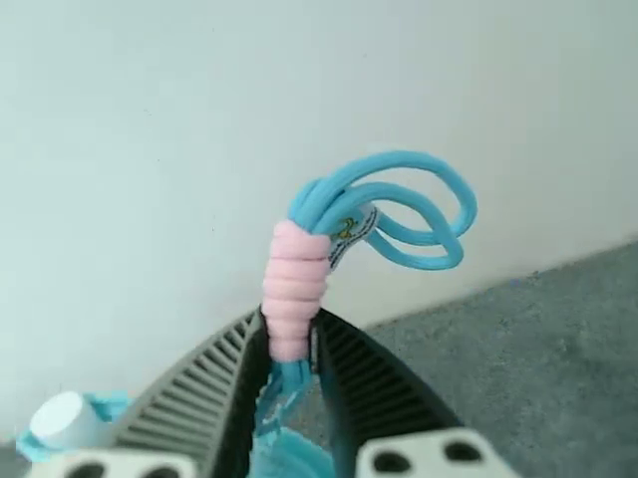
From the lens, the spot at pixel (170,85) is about 12.5 inches away.
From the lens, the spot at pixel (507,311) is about 18.8 inches away.
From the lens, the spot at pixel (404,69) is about 13.8 inches away.
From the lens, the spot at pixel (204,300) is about 17.3 inches away.
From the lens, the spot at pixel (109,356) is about 17.8 inches away.
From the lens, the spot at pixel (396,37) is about 13.2 inches away.
